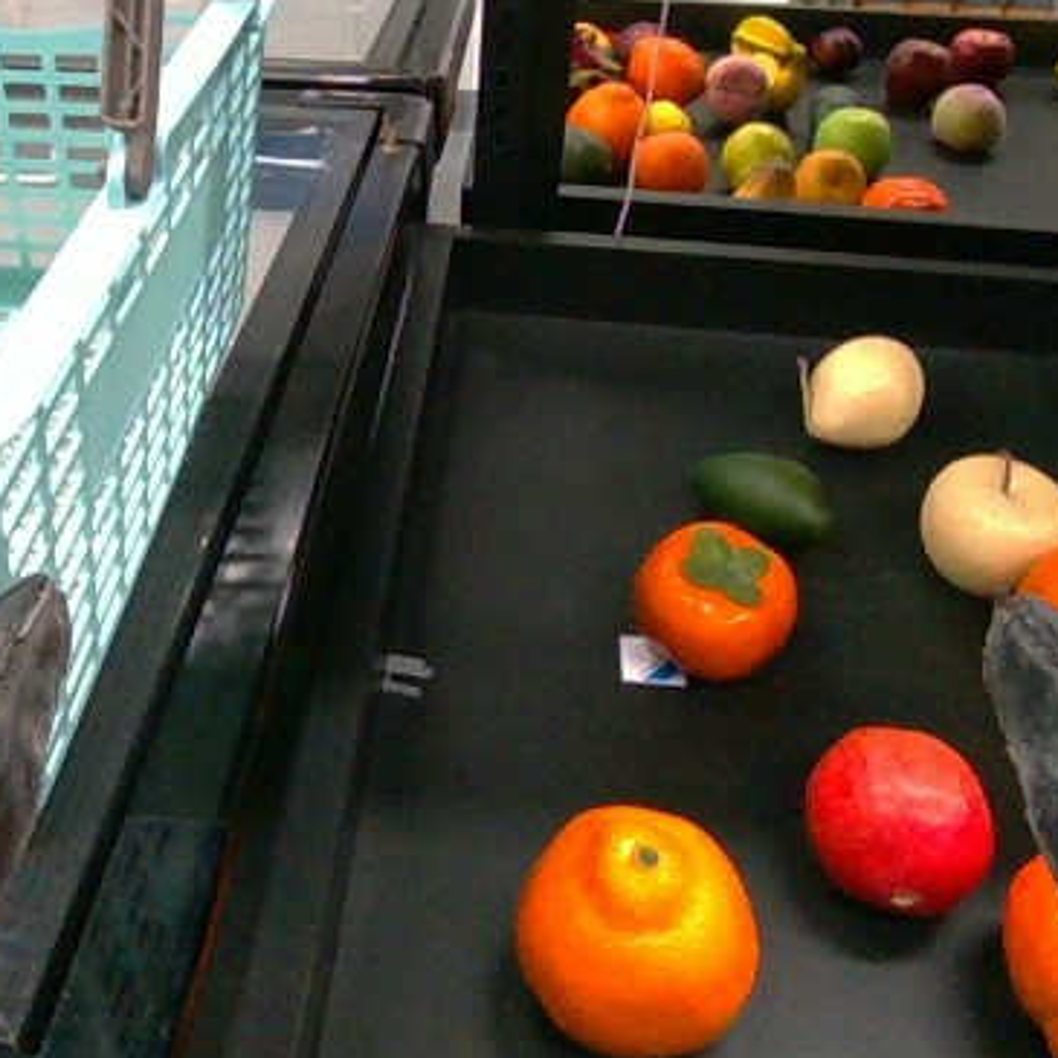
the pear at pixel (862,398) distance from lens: 79.6 cm.
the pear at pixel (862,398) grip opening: 7.9 cm.
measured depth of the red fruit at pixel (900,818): 49.8 cm.
